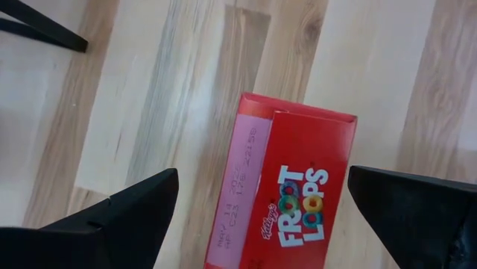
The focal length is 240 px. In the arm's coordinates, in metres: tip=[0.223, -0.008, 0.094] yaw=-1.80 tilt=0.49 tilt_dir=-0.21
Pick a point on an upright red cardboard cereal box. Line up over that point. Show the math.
Upright red cardboard cereal box: pixel (287, 190)
Going straight down, the gripper lands at: (262, 179)
Offset right in the image ≈ 0.010 m
Offset up in the image ≈ -0.005 m
Image right, in the arm's axes = (cos(yaw), sin(yaw)) = (cos(-1.80), sin(-1.80)) = (-0.227, -0.974)
Image up, in the arm's axes = (-sin(yaw), cos(yaw)) = (0.974, -0.227)
Move = offset right × image right + offset up × image up = 0.010 × (-0.227, -0.974) + (-0.005) × (0.974, -0.227) = (-0.007, -0.009) m
Goal = tip + move = (0.223, -0.008) + (-0.007, -0.009) = (0.216, -0.017) m
Distance to move = √((-0.007)² + (-0.009)²) = 0.011 m
Lined up to begin with (within 0.02 m)? 0.011 < 0.02, so yes
